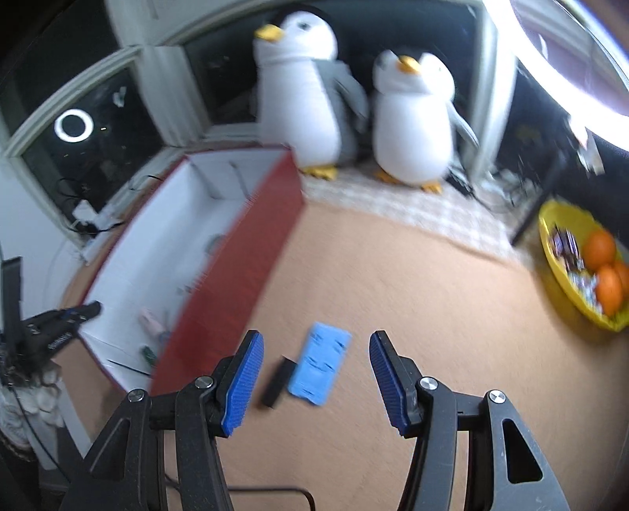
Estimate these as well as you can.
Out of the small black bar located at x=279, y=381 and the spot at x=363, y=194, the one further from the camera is the spot at x=363, y=194.
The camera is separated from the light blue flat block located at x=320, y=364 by 8.9 inches.
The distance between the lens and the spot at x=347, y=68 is 10.9 inches.
